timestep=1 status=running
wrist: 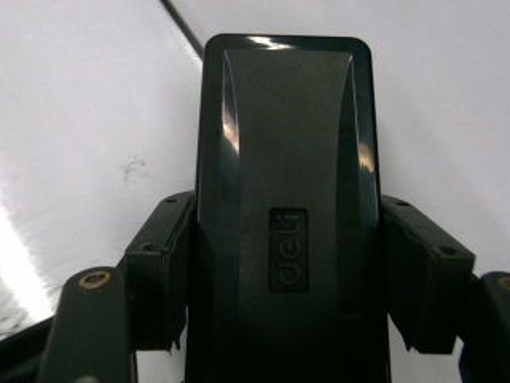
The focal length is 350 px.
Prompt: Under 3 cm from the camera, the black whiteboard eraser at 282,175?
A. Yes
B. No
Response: B.

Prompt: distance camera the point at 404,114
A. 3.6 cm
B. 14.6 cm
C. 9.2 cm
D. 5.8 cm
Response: B.

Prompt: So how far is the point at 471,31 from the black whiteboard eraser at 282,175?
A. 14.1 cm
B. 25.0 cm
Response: A.

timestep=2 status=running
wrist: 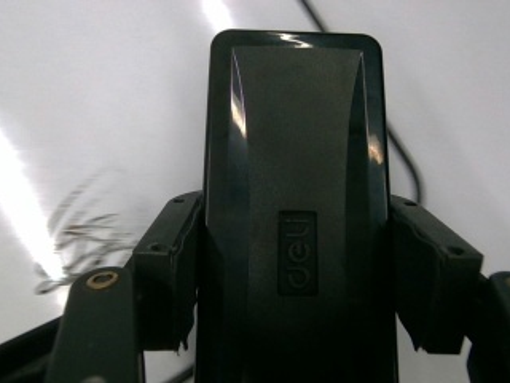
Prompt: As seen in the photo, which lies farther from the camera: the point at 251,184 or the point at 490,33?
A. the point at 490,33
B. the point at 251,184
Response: A.

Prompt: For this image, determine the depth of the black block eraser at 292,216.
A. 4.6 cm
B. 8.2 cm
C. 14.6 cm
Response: B.

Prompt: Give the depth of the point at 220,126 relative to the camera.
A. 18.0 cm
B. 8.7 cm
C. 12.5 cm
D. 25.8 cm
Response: B.

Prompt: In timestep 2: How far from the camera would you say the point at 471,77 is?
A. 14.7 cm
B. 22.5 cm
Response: A.

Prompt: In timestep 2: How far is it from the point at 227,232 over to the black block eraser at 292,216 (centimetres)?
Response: 1.6 cm

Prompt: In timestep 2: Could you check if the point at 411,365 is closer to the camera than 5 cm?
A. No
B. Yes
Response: A.

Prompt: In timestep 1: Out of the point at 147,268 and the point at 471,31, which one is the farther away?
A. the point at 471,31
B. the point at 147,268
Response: A.

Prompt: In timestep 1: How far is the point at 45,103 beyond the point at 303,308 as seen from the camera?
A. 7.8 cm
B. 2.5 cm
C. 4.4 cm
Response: C.

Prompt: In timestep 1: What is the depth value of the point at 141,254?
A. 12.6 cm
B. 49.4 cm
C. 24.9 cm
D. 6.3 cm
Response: D.

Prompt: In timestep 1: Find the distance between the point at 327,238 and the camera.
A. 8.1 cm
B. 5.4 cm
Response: A.

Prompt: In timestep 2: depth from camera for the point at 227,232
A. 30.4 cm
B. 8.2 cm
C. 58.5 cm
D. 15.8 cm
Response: B.

